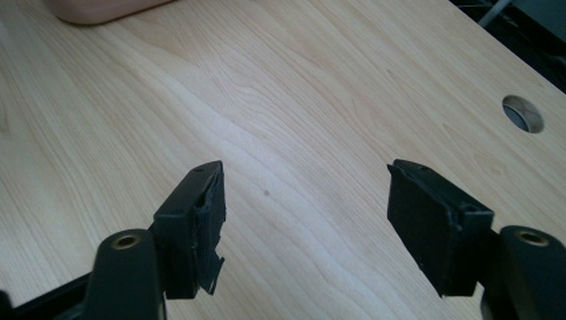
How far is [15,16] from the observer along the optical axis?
22.4 cm

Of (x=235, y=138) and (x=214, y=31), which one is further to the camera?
(x=214, y=31)

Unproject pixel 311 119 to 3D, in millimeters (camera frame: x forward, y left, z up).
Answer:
(242, -25, 35)

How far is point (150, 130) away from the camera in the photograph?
207mm

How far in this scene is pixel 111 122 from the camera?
0.203 m

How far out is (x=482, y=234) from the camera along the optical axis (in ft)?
0.224

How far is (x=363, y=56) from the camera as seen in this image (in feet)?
0.953

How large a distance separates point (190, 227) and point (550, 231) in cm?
31.1

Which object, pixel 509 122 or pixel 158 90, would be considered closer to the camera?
pixel 158 90

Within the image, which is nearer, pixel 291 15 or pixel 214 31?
pixel 214 31

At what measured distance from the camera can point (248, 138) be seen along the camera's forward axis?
0.221 meters

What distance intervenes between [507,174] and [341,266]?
7.53 inches

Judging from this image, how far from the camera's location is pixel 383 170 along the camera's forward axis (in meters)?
0.235

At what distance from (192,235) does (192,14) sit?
0.255 m

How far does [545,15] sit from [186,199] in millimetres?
1649

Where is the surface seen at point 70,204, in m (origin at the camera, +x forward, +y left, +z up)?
(0.174, 0.128, -0.027)

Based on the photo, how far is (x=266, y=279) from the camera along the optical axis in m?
0.180

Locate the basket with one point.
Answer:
(100, 7)
